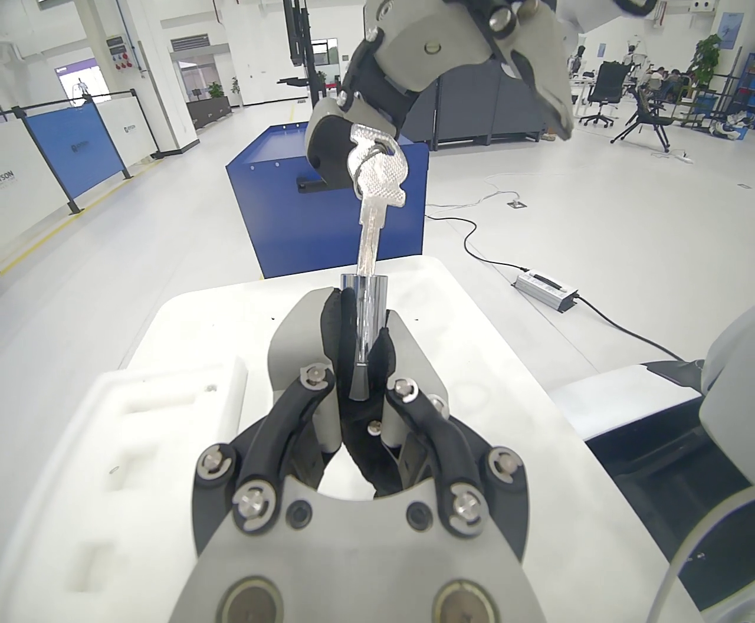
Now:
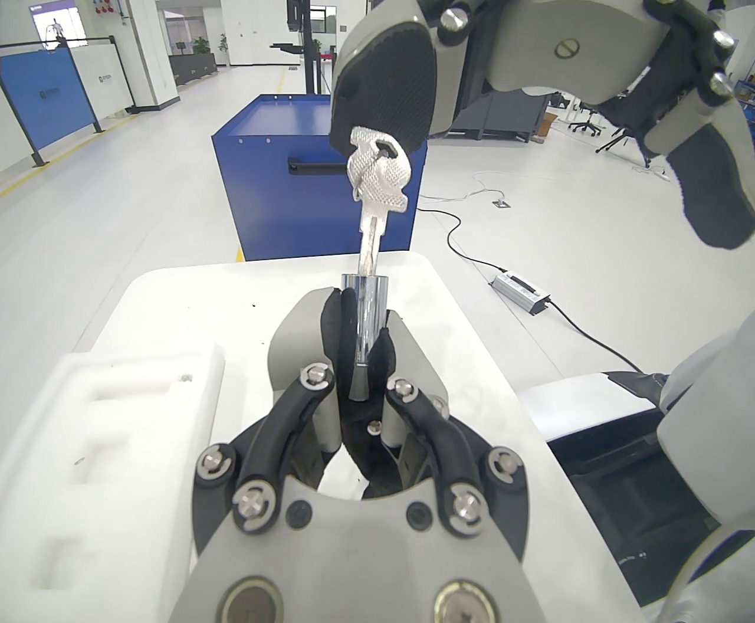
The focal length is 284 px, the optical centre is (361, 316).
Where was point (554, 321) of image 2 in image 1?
[584, 316]
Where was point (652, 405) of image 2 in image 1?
[697, 393]
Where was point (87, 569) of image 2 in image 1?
[119, 571]
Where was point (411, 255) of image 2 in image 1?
[424, 259]
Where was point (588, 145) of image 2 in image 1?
[602, 137]
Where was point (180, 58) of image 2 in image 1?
[197, 103]
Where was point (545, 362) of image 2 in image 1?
[579, 360]
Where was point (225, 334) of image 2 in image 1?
[247, 347]
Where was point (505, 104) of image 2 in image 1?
[510, 106]
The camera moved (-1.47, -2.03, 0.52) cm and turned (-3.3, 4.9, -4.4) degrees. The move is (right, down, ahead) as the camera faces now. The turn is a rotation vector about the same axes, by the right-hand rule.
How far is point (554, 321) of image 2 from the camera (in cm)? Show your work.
Same point in image 1: (584, 316)
Lens distortion: too large to triangulate
Depth by eye ≈ 139.3 cm
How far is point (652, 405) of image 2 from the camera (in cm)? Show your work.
Same point in image 1: (697, 393)
Lens distortion: too large to triangulate
Depth by eye ≈ 63.6 cm
